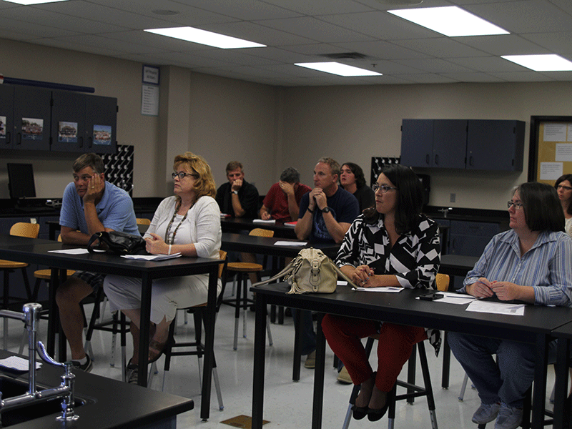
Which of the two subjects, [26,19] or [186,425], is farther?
[26,19]

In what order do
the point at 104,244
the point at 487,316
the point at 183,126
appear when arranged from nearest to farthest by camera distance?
1. the point at 487,316
2. the point at 104,244
3. the point at 183,126

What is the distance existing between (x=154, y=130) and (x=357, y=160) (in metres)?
2.99

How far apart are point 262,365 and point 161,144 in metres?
5.77

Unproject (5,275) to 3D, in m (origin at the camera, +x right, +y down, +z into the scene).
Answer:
(-2.24, 0.49, 5.15)

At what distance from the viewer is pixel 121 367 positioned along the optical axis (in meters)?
4.40

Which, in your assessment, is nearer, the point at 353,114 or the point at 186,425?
the point at 186,425

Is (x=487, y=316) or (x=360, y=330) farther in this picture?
(x=360, y=330)

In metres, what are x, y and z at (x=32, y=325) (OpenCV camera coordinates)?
(-0.58, 0.25, 1.47)

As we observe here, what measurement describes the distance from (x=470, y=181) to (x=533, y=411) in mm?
6577

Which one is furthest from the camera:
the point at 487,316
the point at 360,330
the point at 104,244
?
the point at 104,244

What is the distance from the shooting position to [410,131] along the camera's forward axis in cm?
858

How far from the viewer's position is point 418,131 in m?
8.52

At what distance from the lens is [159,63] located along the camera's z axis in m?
8.01

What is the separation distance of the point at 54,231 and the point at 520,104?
5.80 m

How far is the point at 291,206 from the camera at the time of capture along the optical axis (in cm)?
661

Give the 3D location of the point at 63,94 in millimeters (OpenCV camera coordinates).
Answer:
(-2358, -1276, 6829)

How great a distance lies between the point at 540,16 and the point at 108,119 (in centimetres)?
470

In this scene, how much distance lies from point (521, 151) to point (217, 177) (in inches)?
162

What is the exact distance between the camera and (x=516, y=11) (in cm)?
465

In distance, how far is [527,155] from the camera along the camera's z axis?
8155 millimetres

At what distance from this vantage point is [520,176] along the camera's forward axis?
822 centimetres

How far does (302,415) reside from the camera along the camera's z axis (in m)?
3.59
